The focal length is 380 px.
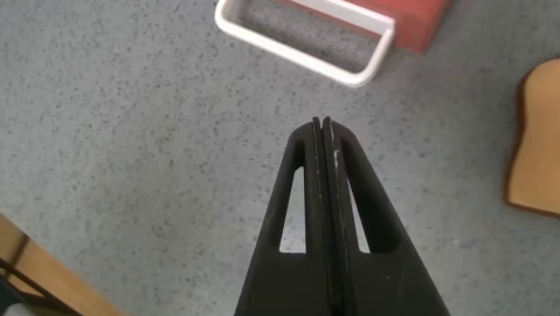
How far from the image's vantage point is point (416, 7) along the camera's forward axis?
0.24 m

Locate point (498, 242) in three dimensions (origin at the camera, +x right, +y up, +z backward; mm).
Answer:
(172, -67, -293)

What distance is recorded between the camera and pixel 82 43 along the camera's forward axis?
0.42 m

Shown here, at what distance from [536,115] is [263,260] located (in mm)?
277

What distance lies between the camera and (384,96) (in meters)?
0.33

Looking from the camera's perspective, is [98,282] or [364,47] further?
[98,282]

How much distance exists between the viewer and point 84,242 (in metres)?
0.40

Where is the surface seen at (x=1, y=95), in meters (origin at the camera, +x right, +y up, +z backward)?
(-0.327, 0.074, -0.450)

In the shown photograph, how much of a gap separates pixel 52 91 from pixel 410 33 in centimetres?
38.5

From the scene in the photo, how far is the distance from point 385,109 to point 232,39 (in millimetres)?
162

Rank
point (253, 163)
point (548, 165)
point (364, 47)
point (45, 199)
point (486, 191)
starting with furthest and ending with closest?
1. point (45, 199)
2. point (253, 163)
3. point (364, 47)
4. point (486, 191)
5. point (548, 165)

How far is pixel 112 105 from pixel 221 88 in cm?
12.6

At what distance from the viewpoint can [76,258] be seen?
15.96 inches

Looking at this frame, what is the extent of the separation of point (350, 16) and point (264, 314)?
271 mm

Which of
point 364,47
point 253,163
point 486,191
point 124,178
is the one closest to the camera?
point 486,191

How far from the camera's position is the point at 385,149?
322 mm

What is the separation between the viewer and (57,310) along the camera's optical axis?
1.562ft

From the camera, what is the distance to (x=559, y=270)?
28.0cm

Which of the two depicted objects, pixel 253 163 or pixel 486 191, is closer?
pixel 486 191

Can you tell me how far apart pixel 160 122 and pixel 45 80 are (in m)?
0.16

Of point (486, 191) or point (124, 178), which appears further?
point (124, 178)

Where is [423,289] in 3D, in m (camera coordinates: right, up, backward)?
(0.027, -0.025, -0.071)

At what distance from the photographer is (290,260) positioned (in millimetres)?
78
